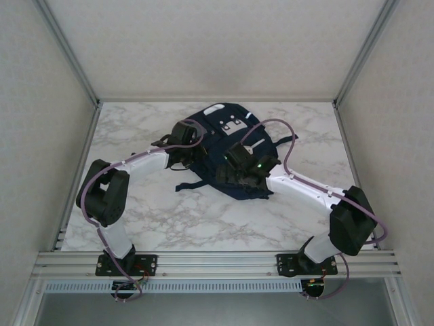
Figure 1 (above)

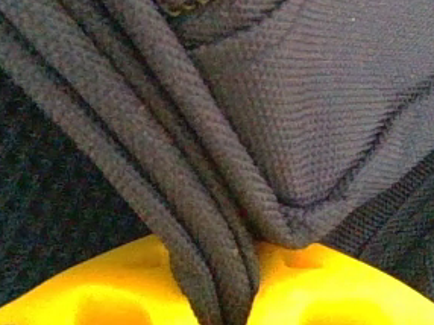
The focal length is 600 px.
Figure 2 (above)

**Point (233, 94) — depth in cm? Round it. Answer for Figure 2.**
about 7 cm

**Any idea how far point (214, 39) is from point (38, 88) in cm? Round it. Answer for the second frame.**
about 2 cm

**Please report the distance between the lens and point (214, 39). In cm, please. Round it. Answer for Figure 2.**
about 7 cm

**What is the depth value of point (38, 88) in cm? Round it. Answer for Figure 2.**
about 6 cm

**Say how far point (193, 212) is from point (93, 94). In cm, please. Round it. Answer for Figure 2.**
about 2 cm

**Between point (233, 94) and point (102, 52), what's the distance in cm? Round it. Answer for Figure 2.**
about 2 cm

